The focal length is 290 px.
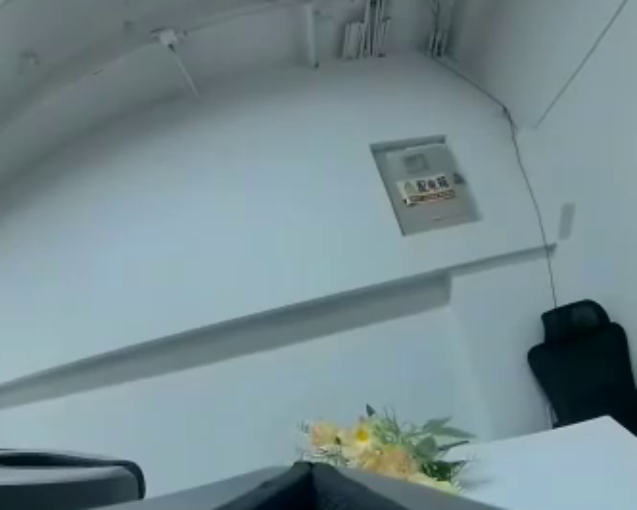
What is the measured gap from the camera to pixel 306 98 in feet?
5.718

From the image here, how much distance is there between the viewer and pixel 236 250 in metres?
1.388

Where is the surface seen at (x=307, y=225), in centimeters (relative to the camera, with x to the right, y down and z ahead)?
(-5.0, -14.5, 142.3)

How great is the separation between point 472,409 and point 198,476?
1425 millimetres

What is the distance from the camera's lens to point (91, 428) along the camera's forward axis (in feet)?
3.782

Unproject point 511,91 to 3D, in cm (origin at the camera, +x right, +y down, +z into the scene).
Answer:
(115.9, -105.6, 155.6)

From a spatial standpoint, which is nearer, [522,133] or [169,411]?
[169,411]

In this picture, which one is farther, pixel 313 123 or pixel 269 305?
pixel 313 123

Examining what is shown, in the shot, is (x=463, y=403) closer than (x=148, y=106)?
Yes

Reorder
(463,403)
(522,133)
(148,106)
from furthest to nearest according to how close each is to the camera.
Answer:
(148,106) → (522,133) → (463,403)

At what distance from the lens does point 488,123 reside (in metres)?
1.657

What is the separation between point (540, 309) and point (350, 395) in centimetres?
108.0

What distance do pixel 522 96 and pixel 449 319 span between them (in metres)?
1.398

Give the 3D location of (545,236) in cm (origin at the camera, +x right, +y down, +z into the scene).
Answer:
(123.6, -15.2, 138.6)

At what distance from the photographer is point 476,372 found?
1.216m

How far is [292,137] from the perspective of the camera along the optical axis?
64.09 inches

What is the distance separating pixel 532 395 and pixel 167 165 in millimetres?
2318

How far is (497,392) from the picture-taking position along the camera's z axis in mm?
1166

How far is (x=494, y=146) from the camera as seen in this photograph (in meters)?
1.594

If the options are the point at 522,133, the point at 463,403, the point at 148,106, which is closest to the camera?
the point at 463,403

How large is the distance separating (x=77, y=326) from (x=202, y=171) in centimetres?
109.3

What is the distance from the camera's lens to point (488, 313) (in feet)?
4.269

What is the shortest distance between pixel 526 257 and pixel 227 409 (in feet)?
5.687
